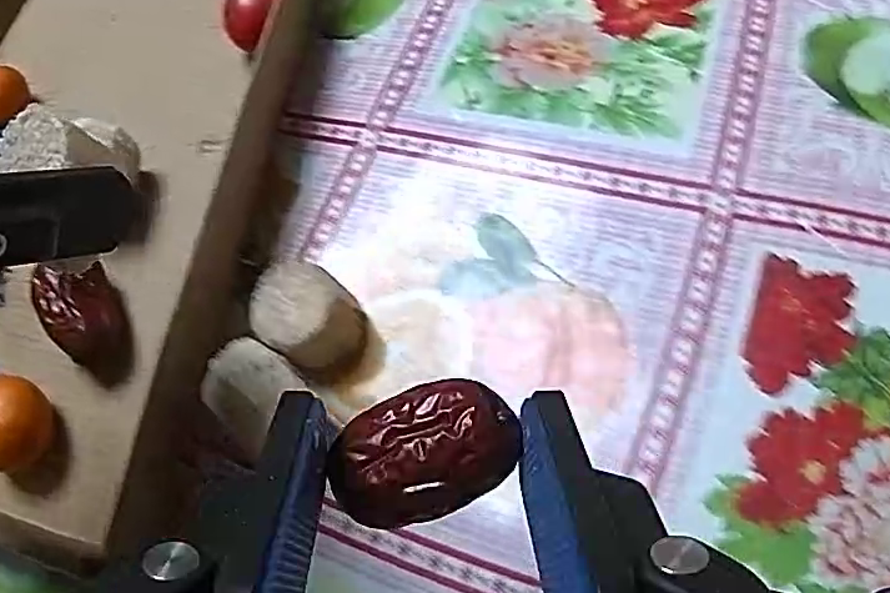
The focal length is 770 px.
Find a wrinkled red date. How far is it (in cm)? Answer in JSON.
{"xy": [435, 447], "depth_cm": 11.5}
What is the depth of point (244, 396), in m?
0.206
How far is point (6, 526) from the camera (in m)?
0.210
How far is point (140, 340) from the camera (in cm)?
25.1
